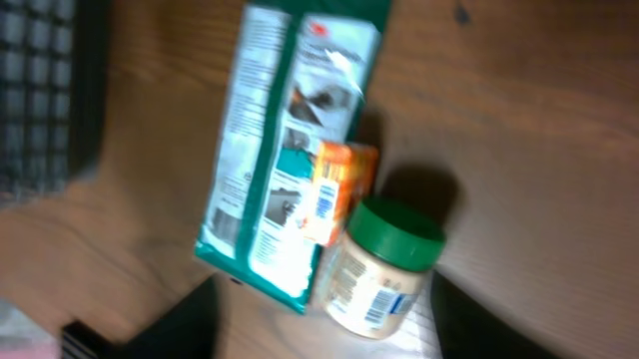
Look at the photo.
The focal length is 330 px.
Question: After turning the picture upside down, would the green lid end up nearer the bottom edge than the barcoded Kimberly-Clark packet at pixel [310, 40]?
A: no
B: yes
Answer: A

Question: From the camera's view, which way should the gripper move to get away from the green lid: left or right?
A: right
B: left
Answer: B

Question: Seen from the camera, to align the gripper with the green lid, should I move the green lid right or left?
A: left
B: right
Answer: A

